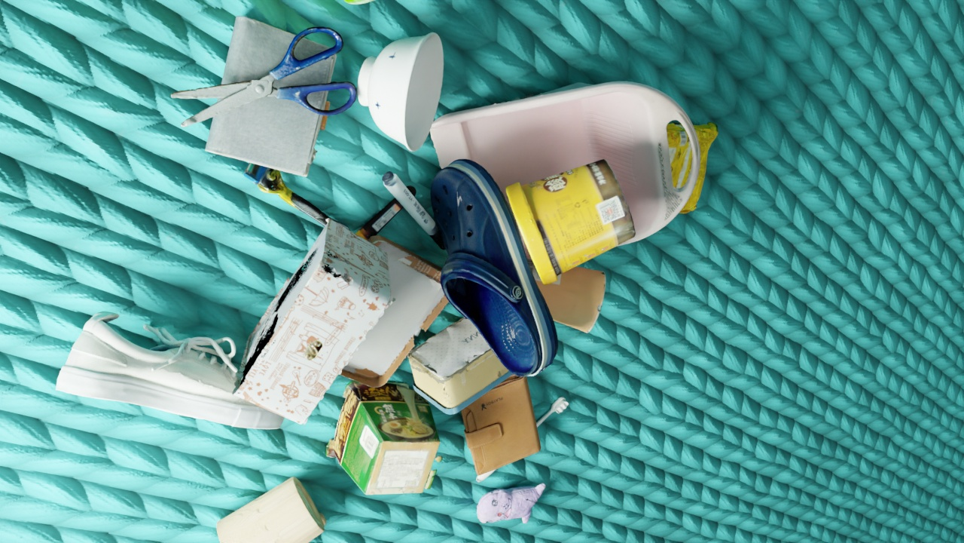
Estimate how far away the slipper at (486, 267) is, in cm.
76.5
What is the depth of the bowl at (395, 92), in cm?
70.1
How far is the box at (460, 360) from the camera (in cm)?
85.8
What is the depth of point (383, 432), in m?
0.81
